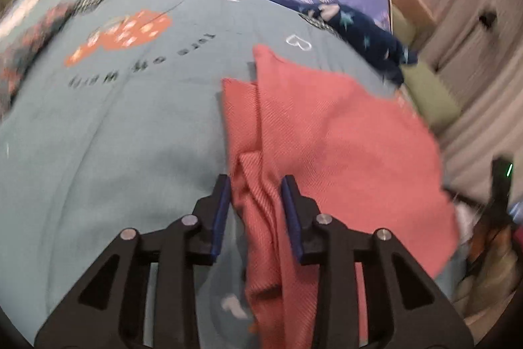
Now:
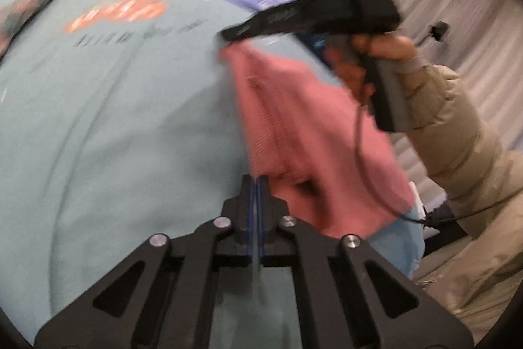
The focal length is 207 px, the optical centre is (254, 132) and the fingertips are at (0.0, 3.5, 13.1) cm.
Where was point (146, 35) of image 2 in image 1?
[138, 64]
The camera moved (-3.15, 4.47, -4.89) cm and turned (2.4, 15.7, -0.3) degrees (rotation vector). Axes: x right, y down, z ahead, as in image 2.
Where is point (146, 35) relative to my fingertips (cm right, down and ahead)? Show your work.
Match in image 1: (138, 64)
Lens distortion: large, but it has little effect on this depth
Without the rotation = (138, 64) rotated by (-2.4, -15.7, 0.3) degrees = (50, 58)
Shift in x = 50 - 146 = -96 px
Pixels from centre = 50 - 254 = -204 px
Depth = (focal length × move right - pixels from centre × move ahead) / shift = (207 × (-3.15) - (-204) × (-4.89)) / (-96) = (-652.05 - 997.56) / (-96) = -1649.61 / (-96) = 17.2 cm
Right of the camera ≈ -11.0 cm
Down from the camera ≈ -9.8 cm
Offset = (right, down, depth) - fingertips = (-11.0, -9.8, 17.2) - (0.0, 3.5, 13.1) = (-11.0, -13.3, 4.1) cm
Between the fingers? no
